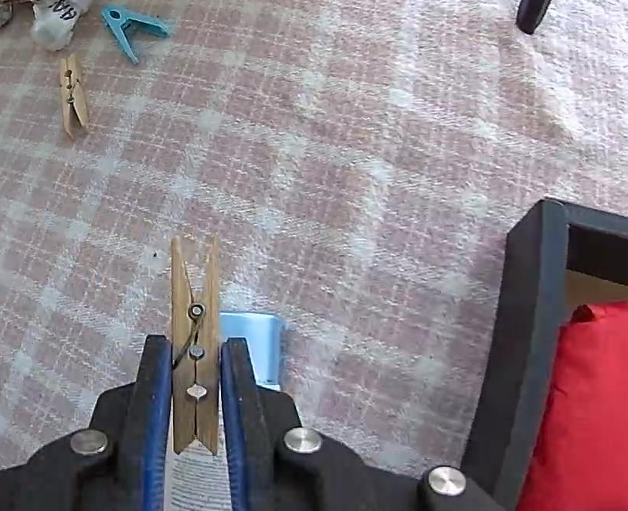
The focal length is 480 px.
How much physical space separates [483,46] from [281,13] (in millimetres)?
116

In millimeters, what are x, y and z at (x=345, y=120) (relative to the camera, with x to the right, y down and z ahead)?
(17, -65, 227)

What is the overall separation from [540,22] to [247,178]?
7.60 inches

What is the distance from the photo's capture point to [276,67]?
237mm

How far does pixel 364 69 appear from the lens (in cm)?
23.3

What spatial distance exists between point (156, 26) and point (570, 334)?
0.854 ft

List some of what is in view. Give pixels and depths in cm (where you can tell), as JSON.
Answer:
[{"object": "red pouch", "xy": [627, 407]}, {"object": "black storage box", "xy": [534, 253]}, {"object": "wooden clothespin", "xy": [195, 338], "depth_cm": 11.2}]

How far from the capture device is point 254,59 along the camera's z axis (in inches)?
9.42

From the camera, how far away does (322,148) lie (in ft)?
0.740

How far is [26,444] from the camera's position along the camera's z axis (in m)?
0.200

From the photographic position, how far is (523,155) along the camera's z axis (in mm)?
220

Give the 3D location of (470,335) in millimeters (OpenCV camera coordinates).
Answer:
(72, 35, 206)

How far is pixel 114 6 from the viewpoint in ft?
0.857

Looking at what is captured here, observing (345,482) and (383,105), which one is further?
(383,105)

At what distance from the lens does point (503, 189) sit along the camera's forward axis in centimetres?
21.5

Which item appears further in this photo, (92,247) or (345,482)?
(92,247)

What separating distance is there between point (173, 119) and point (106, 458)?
0.653 feet

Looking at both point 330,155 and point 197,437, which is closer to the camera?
point 197,437
